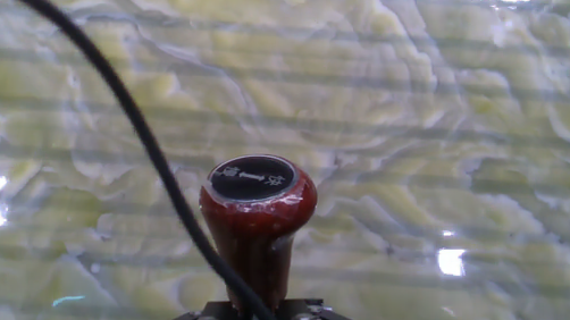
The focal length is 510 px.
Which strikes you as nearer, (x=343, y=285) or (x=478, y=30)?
(x=343, y=285)

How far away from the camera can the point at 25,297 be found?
0.384 metres

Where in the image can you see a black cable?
(134, 115)

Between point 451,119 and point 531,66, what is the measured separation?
0.279 ft

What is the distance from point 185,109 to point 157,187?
6.8 cm

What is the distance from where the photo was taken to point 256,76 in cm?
42.8

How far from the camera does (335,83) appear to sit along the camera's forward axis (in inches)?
16.97

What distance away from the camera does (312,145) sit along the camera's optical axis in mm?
420

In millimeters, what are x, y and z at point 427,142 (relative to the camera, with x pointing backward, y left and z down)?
(-427, -117, -14)

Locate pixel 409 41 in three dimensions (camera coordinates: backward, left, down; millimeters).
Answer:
(-442, -105, -101)

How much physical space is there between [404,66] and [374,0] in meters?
0.064

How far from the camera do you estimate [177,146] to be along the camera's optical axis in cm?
41.3

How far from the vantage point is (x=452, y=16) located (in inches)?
17.67

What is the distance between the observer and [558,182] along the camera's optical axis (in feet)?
1.403

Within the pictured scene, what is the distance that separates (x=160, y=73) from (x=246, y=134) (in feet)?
0.290

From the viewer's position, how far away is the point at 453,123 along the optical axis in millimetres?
431

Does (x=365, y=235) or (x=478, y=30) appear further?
(x=478, y=30)

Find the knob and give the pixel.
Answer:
(257, 212)
